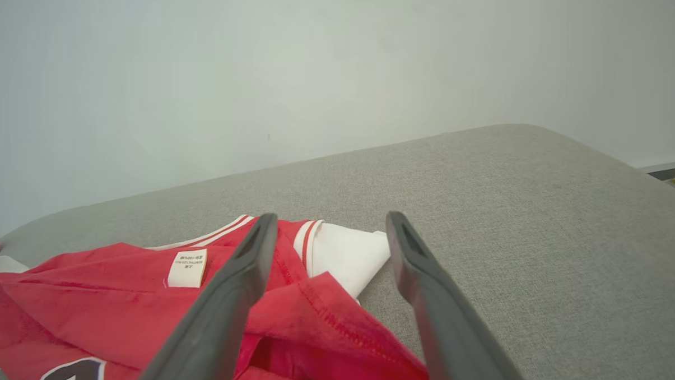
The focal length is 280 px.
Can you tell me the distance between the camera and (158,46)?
557 millimetres

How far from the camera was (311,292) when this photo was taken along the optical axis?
0.15 meters

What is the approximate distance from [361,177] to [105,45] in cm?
62.5

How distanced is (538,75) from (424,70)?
0.854 feet

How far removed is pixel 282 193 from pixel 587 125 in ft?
2.53

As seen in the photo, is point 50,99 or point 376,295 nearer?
point 376,295

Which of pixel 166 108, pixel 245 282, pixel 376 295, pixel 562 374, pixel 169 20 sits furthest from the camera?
pixel 166 108

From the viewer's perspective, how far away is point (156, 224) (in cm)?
34.0

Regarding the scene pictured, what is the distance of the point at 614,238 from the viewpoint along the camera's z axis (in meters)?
0.21

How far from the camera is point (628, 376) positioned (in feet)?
0.44

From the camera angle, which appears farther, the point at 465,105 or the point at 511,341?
the point at 465,105

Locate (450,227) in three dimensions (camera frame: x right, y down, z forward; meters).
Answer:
(0.102, 0.034, 0.248)

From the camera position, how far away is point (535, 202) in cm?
25.9

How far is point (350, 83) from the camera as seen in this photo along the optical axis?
59.7 centimetres

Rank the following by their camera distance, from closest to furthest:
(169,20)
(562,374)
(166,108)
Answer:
(562,374) < (169,20) < (166,108)

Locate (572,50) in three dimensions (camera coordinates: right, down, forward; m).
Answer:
(0.504, -0.301, 0.564)

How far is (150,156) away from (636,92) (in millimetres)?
1190

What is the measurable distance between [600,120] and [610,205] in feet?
1.97

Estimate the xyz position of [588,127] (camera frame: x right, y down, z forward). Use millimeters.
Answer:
(624, -156, 656)

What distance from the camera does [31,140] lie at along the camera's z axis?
2.122 feet

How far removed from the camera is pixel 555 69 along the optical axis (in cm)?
58.6

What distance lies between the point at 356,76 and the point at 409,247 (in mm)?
567
